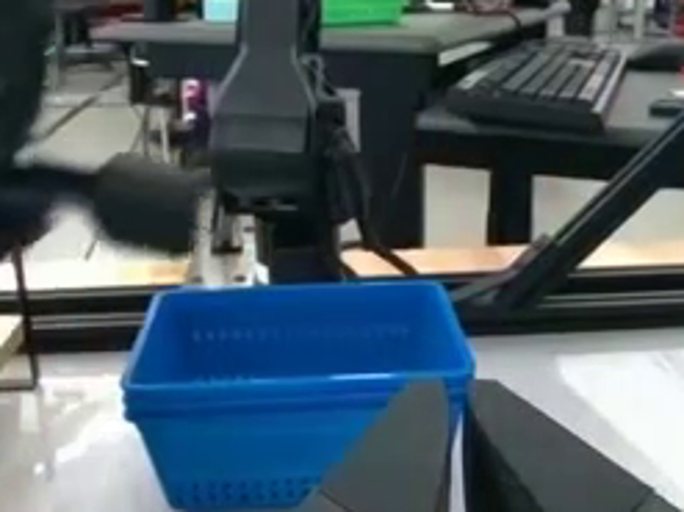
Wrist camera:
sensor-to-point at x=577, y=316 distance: 580 millimetres
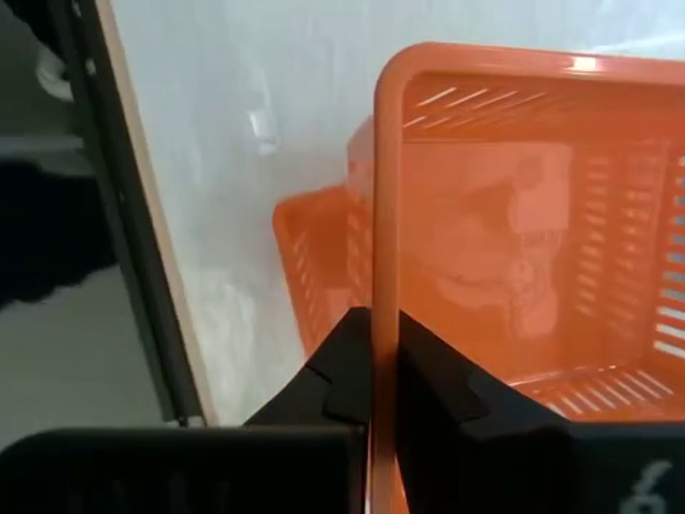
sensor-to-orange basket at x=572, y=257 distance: 199 millimetres
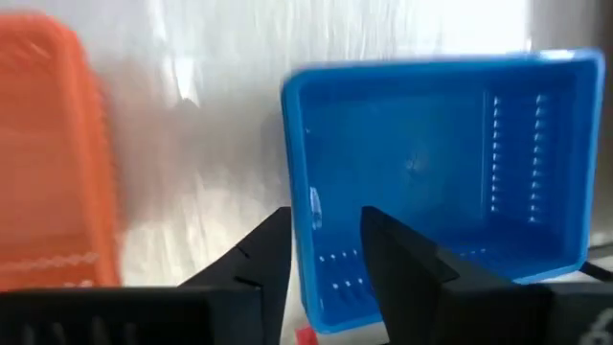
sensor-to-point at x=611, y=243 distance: 255 millimetres
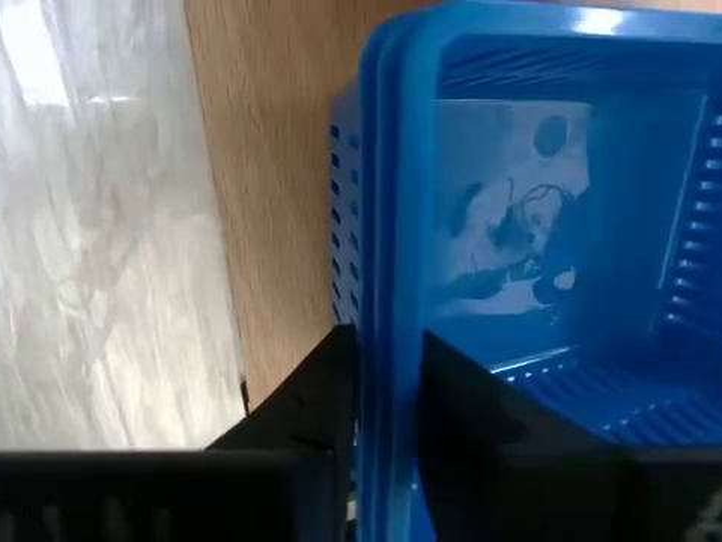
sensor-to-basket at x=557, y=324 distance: 230 millimetres
